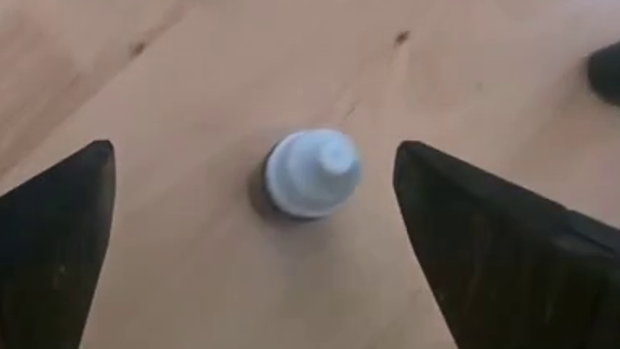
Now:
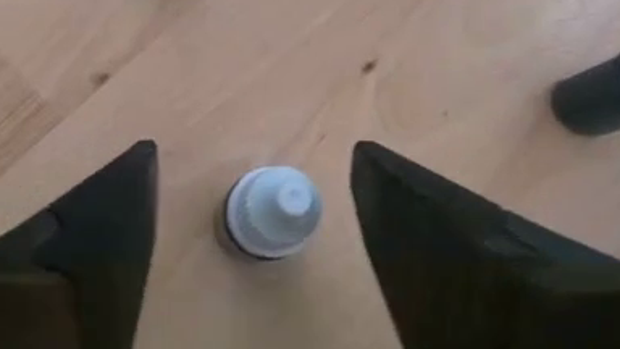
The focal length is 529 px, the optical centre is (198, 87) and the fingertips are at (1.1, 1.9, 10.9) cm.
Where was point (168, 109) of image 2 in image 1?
[203, 78]
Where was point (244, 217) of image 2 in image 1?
[284, 178]
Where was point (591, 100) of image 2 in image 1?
out of view
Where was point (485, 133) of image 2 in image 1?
[518, 104]
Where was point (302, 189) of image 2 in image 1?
[344, 150]
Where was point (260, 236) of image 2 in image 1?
[300, 197]
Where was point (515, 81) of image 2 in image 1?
[549, 52]
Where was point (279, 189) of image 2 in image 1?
[320, 151]
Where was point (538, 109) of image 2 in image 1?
[573, 79]
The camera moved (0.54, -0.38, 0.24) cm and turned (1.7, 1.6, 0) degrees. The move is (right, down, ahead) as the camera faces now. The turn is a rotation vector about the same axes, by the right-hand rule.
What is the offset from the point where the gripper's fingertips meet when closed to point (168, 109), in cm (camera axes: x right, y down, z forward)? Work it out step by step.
In image 1: (203, 78)
Lens distortion: small
Without the rotation = (203, 78) rotated by (-1.7, -1.6, 0) degrees = (188, 94)
Parallax in x = 188 − 168 = 20 px
Pixels from centre = 188 − 198 = -10 px
Depth = (focal length × move right − pixels from centre × move ahead) ÷ parallax = (529 × 0.54 − (-10) × 0.24) ÷ 20 = (285.66 − (-2.4)) ÷ 20 = 288.06 ÷ 20 = 14.4 cm
Right of the camera = (x − centre x) × depth ÷ focal length = (168 − 198) × 14.4 ÷ 529 = -0.8 cm
Down from the camera = (y − centre y) × depth ÷ focal length = (109 − 87) × 14.4 ÷ 529 = 0.6 cm
Offset = (right, down, depth) − fingertips = (-0.8, 0.6, 14.4) − (1.1, 1.9, 10.9) = (-1.9, -1.3, 3.5) cm
Between the fingers? no
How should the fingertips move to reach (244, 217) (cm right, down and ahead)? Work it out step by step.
In image 1: (284, 178)
Lens distortion: small
Without the rotation = (284, 178) rotated by (-1.7, -1.6, 0) degrees = (269, 194)
Parallax in x = 269 − 244 = 25 px
Pixels from centre = 269 − 198 = 71 px
Depth = (focal length × move right − pixels from centre × move ahead) ÷ parallax = (529 × 0.54 − 71 × 0.24) ÷ 25 = (285.66 − 17.04) ÷ 25 = 268.62 ÷ 25 = 10.7 cm
Right of the camera = (x − centre x) × depth ÷ focal length = (244 − 198) × 10.7 ÷ 529 = 0.9 cm
Down from the camera = (y − centre y) × depth ÷ focal length = (217 − 87) × 10.7 ÷ 529 = 2.6 cm
Offset = (right, down, depth) − fingertips = (0.9, 2.6, 10.7) − (1.1, 1.9, 10.9) = (-0.2, 0.7, -0.2) cm
Between the fingers? yes
